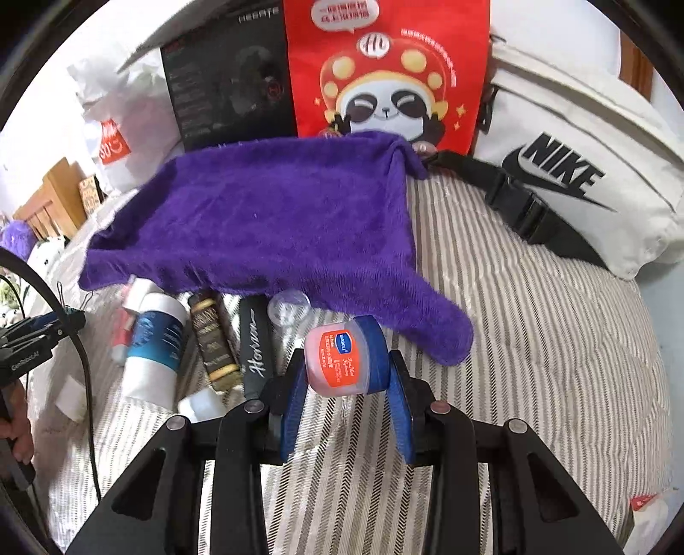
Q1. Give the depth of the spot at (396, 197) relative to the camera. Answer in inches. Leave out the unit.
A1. 7.7

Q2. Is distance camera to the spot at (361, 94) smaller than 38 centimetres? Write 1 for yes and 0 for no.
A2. 1

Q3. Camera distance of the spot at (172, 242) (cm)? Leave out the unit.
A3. 22.3

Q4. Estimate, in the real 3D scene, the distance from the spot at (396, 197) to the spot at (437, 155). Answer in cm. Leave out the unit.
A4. 13.2

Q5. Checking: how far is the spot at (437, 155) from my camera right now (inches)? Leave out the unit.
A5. 10.6

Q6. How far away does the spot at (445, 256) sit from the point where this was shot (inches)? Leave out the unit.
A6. 7.9

